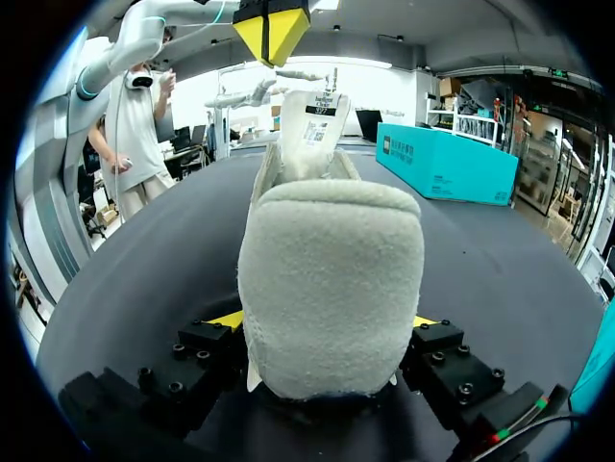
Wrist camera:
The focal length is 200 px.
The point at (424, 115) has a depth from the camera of 3705 millimetres.
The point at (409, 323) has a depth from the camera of 64 millimetres.
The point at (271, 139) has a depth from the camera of 1511 millimetres.
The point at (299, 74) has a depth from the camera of 1176 millimetres.
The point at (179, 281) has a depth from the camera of 169 millimetres.
